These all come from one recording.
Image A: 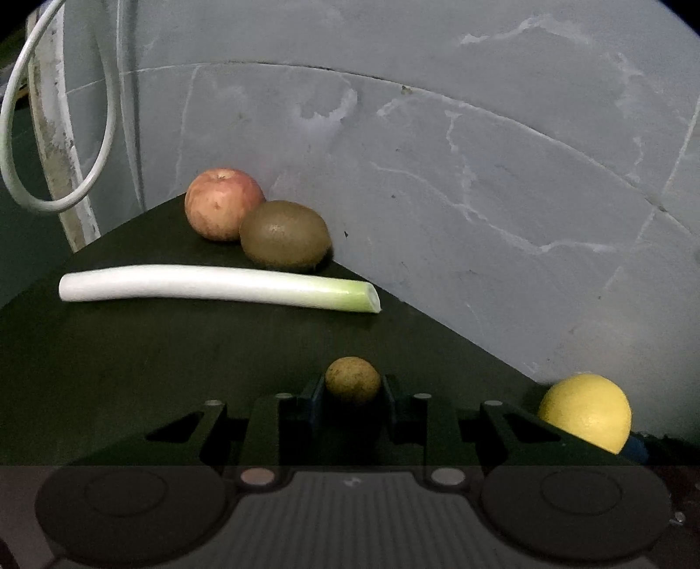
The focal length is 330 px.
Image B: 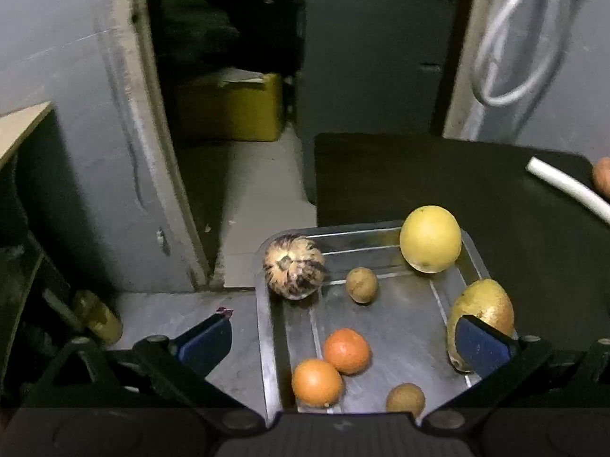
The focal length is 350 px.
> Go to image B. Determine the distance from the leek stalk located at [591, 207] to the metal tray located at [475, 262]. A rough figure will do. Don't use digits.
twenty-four centimetres
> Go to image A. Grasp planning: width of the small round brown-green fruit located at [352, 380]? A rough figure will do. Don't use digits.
three centimetres
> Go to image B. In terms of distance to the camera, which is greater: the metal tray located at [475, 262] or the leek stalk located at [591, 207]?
the leek stalk
